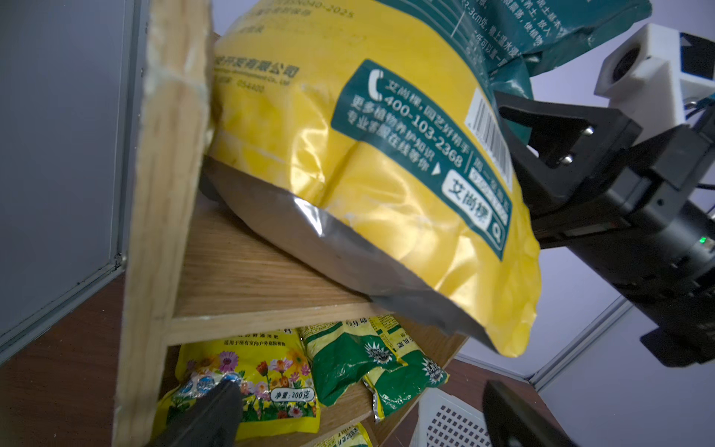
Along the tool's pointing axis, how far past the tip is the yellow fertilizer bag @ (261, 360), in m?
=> roughly 0.081 m
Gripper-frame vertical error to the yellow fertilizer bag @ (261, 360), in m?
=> 0.096 m down
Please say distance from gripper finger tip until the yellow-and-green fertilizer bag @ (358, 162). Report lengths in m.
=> roughly 0.074 m
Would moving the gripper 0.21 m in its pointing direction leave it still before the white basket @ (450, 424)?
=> no
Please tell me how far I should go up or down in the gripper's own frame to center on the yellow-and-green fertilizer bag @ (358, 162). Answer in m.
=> 0.073 m up
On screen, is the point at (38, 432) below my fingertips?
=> yes
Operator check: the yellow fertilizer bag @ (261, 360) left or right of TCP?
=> left
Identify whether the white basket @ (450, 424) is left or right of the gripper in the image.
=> right
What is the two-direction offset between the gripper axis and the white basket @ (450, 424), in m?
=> 0.145 m right; 0.331 m down
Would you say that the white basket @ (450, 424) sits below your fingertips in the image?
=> yes
